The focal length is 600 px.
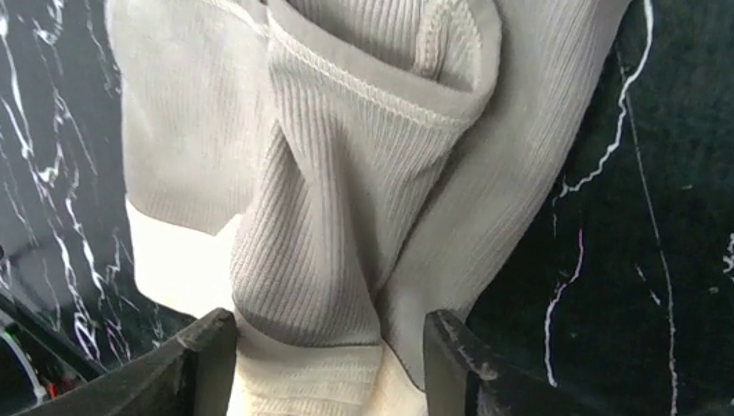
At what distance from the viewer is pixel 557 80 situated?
0.112 meters

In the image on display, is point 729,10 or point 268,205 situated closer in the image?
point 729,10

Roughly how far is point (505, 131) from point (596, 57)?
0.073 ft

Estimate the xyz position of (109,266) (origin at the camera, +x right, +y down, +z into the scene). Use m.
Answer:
(-0.132, 0.030, 0.304)

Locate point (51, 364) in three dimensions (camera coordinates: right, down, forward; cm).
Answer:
(-23.0, 11.4, 42.4)

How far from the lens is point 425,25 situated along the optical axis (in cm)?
12.2

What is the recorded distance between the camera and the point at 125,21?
18.4 centimetres

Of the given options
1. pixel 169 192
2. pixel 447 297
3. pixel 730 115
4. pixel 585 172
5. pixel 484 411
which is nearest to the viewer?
pixel 484 411

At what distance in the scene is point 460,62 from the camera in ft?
0.392

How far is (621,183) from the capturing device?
4.80 inches

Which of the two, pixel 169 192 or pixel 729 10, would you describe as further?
pixel 169 192

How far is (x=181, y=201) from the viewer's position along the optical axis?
8.44 inches

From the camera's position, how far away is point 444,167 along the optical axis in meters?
0.128

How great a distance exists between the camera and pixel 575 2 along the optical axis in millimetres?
103

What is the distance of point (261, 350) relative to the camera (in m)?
0.149

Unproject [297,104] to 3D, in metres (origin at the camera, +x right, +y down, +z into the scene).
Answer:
(-0.015, -0.023, 0.136)

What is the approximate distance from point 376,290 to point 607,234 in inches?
2.30

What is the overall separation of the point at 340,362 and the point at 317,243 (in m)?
0.035

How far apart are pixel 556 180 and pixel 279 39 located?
0.066 metres

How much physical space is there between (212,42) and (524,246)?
10.9cm

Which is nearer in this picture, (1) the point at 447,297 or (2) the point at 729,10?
(2) the point at 729,10

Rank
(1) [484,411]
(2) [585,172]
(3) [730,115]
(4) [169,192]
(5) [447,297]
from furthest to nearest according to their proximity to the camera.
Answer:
(4) [169,192], (5) [447,297], (2) [585,172], (3) [730,115], (1) [484,411]

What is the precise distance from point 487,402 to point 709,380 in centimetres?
6.7
